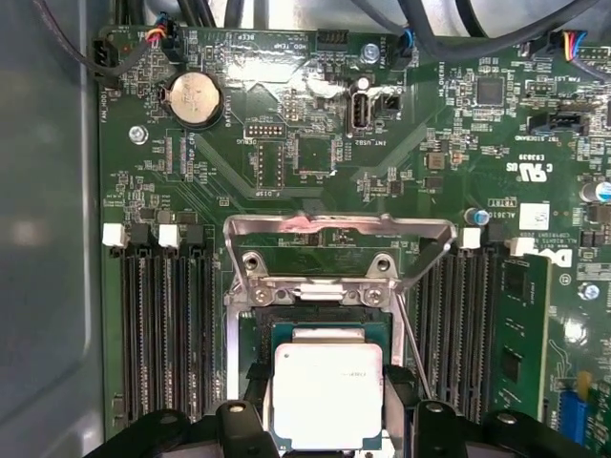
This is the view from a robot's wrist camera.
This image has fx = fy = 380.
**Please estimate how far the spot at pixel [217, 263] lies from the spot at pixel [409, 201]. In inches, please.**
around 3.4 inches

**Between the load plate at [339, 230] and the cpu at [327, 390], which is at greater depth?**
the load plate

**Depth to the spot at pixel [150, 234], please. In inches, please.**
around 5.7 inches

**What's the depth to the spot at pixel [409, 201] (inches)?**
around 6.4 inches

